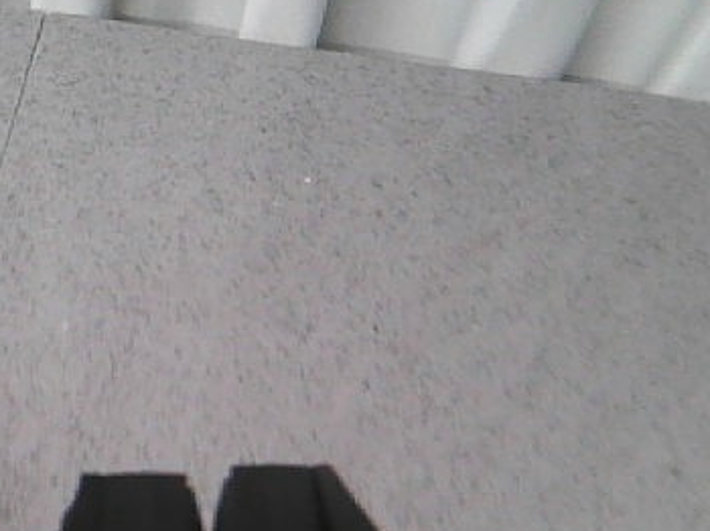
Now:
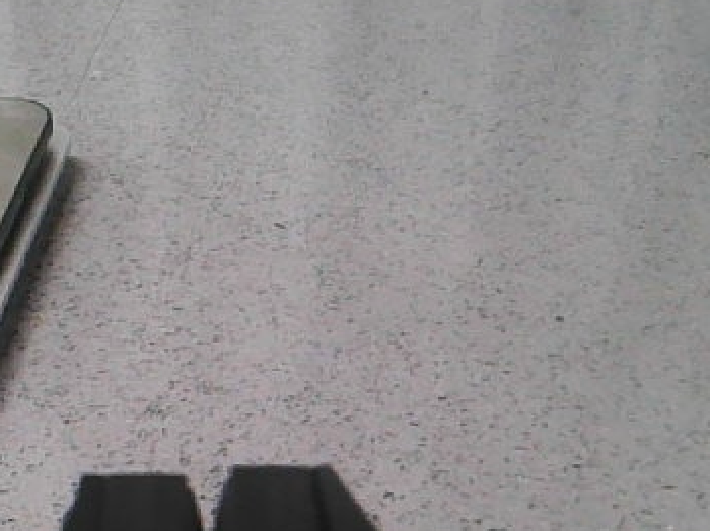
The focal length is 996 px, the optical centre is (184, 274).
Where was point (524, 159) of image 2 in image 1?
[484, 474]
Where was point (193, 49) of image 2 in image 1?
[107, 215]
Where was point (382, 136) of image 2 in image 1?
[325, 420]
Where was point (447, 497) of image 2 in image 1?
out of view
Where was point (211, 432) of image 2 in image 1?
out of view
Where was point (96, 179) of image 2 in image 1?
out of view
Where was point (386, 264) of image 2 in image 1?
out of view
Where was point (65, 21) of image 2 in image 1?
out of view
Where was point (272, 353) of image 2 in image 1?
out of view
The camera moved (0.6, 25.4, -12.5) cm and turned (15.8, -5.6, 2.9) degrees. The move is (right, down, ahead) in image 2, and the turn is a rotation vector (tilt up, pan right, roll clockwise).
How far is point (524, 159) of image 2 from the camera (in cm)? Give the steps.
In image 1: (484, 474)
Lens distortion: small
Without the rotation = (484, 474) rotated by (-15.8, 5.6, -2.9) degrees = (650, 778)
Parallax in y = 778 - 159 = 619 px
Pixels from centre = 778 - 274 = 504 px
Depth = (focal length * move down - pixels from centre * move ahead) / parallax = (996 * 25.4 - 504 * (-12.5)) / 619 = (25298.4 - (-6300)) / 619 = 31598.4 / 619 = 51.0 cm
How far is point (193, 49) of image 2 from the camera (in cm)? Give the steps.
In image 1: (107, 215)
Lens distortion: small
Without the rotation = (107, 215) rotated by (-15.8, 5.6, -2.9) degrees = (209, 495)
Parallax in y = 495 - 49 = 446 px
Pixels from centre = 495 - 274 = 221 px
Depth = (focal length * move down - pixels from centre * move ahead) / parallax = (996 * 25.4 - 221 * (-12.5)) / 446 = (25298.4 - (-2762.5)) / 446 = 28060.9 / 446 = 62.9 cm
